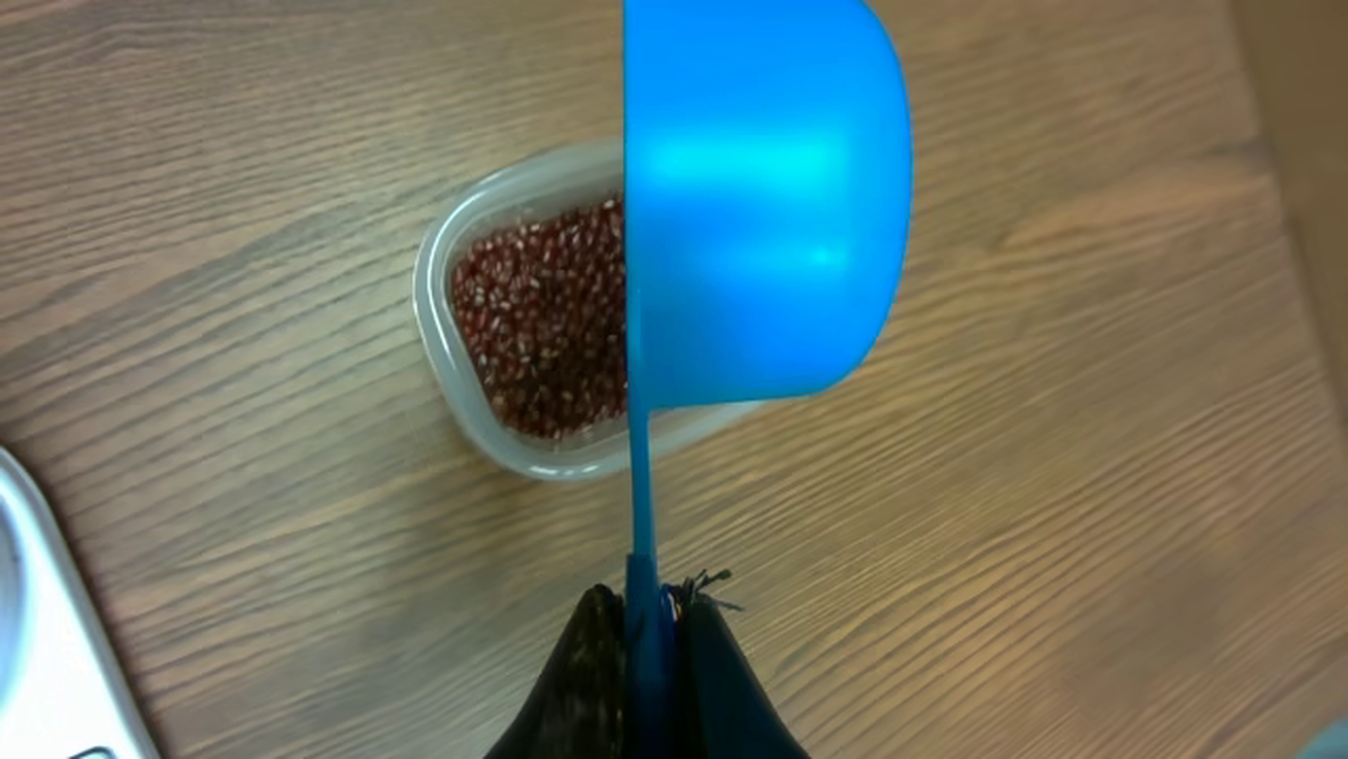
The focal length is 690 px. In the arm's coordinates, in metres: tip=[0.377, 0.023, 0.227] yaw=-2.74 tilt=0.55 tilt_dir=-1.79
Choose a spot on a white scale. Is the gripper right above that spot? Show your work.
White scale: pixel (68, 705)
Spot straight below the gripper: (520, 478)
Gap right in the image ~ -0.153 m
Gap up in the image ~ -0.082 m
Image right, in the arm's axes = (cos(yaw), sin(yaw)) = (cos(-2.74), sin(-2.74)) = (-0.920, -0.391)
Image up, in the arm's axes = (-sin(yaw), cos(yaw)) = (0.391, -0.920)
Move = gap right * image right + gap up * image up = -0.153 * (-0.920, -0.391) + (-0.082) * (0.391, -0.920) = (0.109, 0.135) m
New position = tip + move = (0.377, 0.023) + (0.109, 0.135) = (0.486, 0.158) m
Distance to move = sqrt(0.109**2 + 0.135**2) = 0.174 m
Lined up (within 0.02 m)? 0.174 >= 0.02, so no
